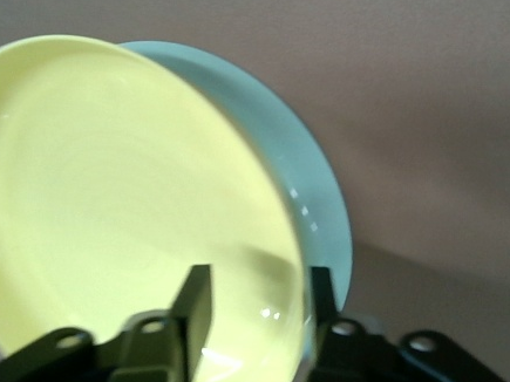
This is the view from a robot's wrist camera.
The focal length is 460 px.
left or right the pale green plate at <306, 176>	Right
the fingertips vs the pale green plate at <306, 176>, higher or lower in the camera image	Lower
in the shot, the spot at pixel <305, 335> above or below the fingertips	Below
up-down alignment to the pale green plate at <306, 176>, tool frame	Up 4 centimetres
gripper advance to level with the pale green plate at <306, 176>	2 centimetres
